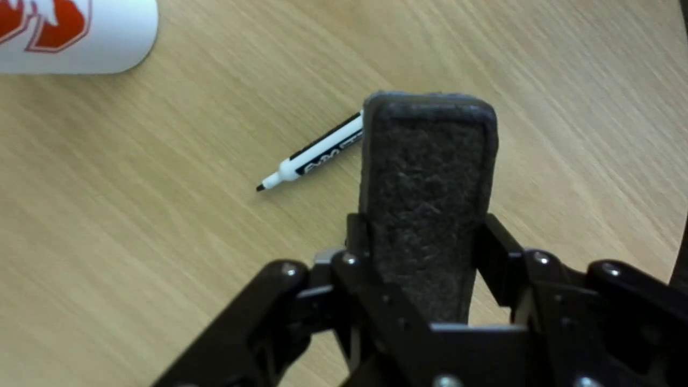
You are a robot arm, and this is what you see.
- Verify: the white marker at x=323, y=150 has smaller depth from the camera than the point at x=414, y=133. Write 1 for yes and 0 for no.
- 0
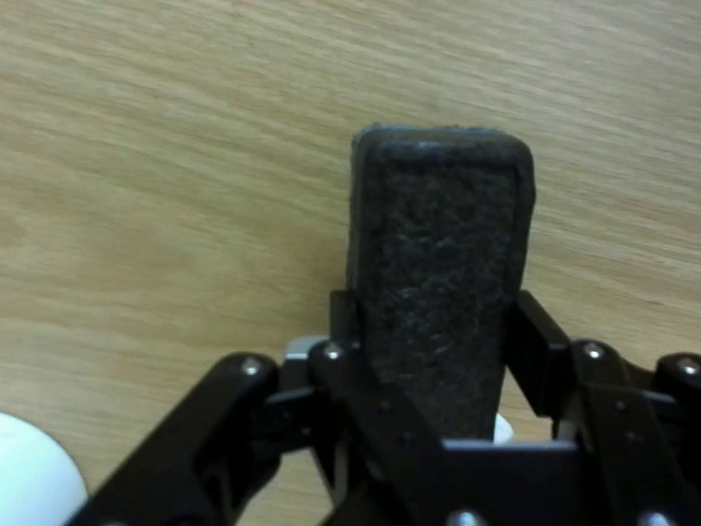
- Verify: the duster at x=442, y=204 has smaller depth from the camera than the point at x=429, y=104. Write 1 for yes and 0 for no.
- 1
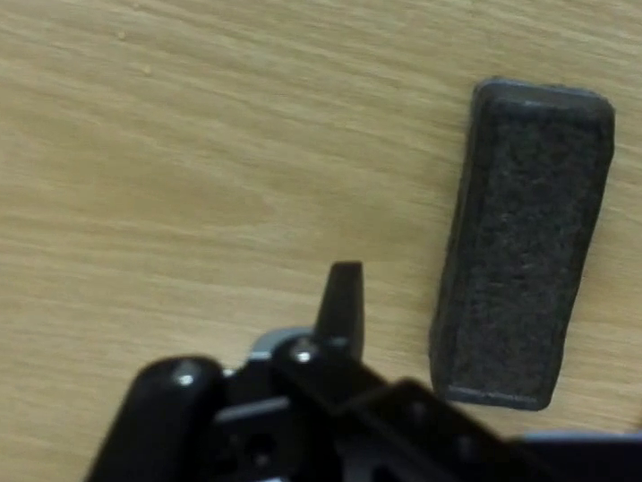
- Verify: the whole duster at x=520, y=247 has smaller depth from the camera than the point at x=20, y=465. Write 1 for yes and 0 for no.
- 1
